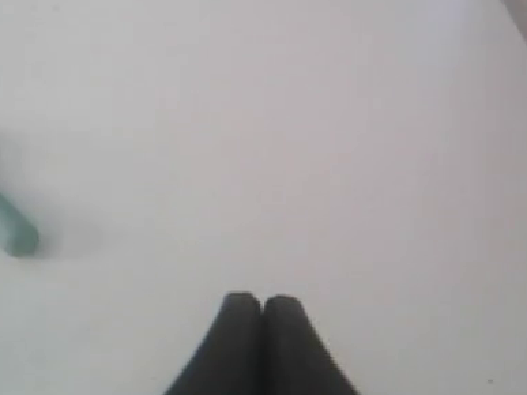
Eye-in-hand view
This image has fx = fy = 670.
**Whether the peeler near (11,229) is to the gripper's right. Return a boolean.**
False

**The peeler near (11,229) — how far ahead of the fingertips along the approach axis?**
30.2 centimeters

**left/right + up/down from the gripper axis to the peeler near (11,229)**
Left: 16.1 centimeters, down: 12.1 centimeters

